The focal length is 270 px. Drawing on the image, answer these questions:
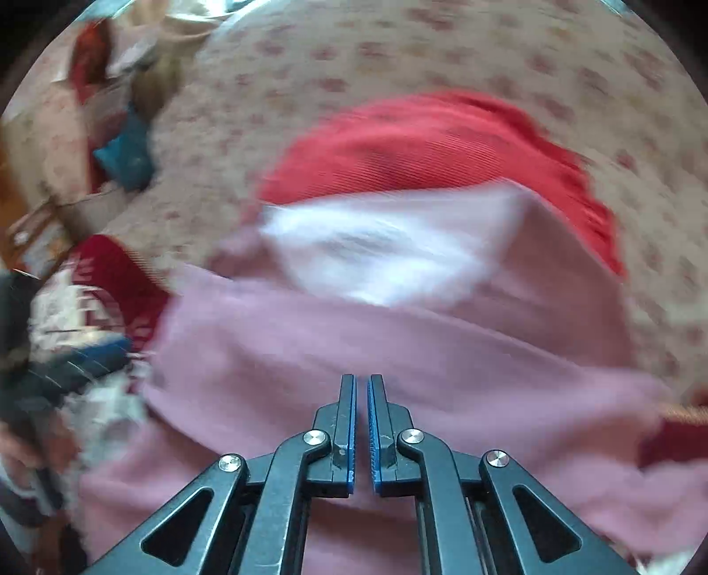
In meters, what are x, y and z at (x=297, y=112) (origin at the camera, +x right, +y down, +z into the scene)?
(-0.073, -0.251, 0.274)

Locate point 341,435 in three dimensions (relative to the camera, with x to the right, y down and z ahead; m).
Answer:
(-0.004, 0.040, 0.080)

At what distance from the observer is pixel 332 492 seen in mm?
63

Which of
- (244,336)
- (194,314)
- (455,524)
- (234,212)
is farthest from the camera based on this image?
(234,212)

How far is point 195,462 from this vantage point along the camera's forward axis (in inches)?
4.96

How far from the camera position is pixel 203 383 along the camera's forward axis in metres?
0.138

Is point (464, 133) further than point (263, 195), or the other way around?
point (263, 195)

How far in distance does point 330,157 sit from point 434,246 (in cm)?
9.3

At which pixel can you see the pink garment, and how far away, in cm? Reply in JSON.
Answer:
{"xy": [354, 345], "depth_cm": 12.8}

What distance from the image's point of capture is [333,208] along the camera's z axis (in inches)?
6.15

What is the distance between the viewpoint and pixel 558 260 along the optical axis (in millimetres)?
108

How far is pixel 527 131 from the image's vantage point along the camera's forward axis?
0.139m

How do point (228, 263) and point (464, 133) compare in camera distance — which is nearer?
point (464, 133)

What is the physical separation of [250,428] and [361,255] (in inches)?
4.27

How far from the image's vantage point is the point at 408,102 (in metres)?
0.155

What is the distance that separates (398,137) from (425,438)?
15.8 centimetres

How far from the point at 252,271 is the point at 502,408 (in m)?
0.175

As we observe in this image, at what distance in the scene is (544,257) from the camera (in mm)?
111
